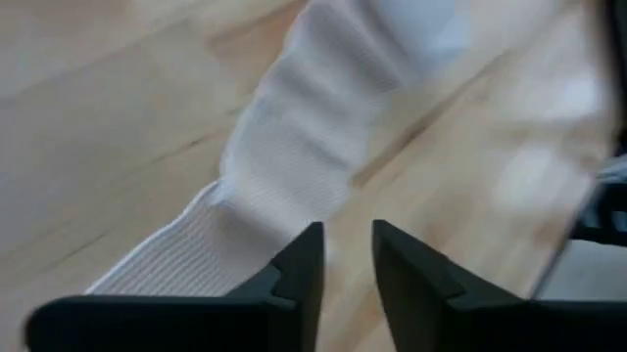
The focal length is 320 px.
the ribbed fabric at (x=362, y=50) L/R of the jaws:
right
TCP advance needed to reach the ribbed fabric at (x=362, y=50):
4.7 in
